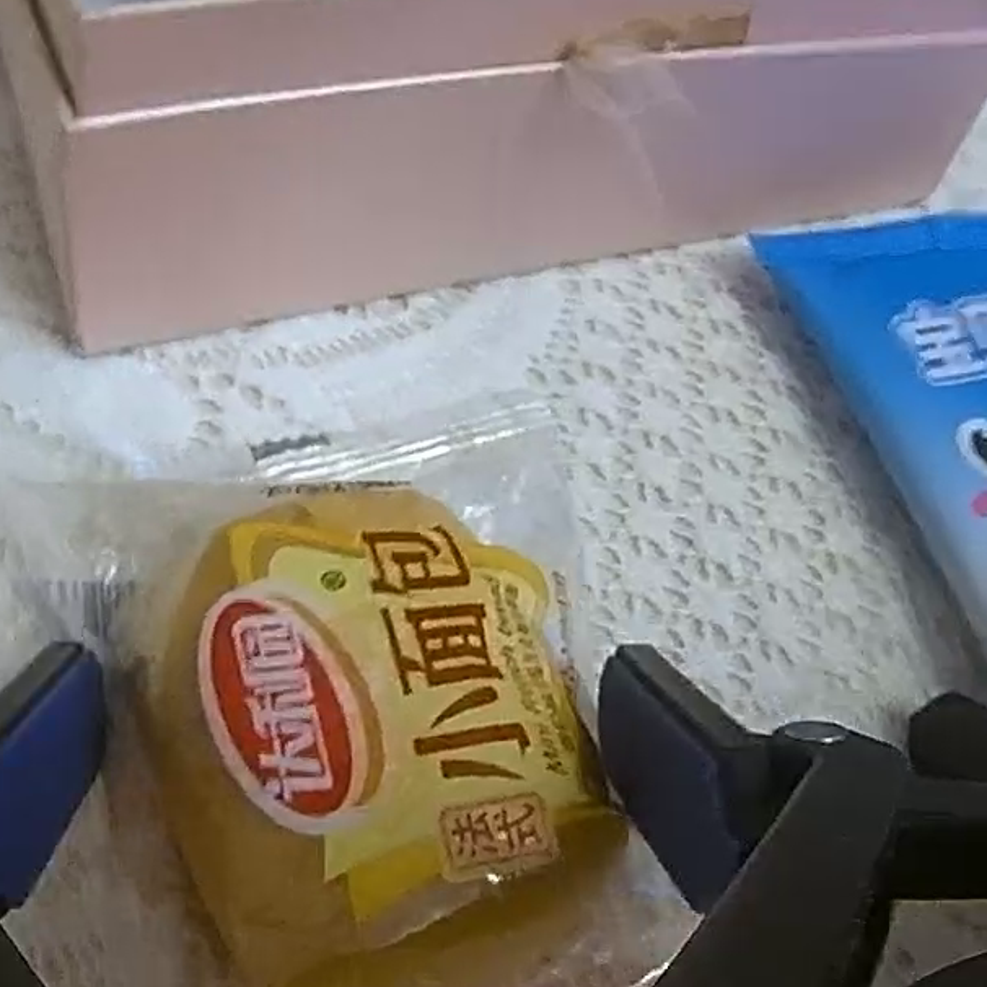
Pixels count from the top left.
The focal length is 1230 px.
The yellow bread pack near (364,736) and the pink box near (246,157) are 9.5 cm apart.
A grasp on the yellow bread pack near (364,736) requires a jaw opening of about 4.7 cm.
Checking the pink box against the yellow bread pack near (364,736), the farther from the camera turns out to be the pink box.
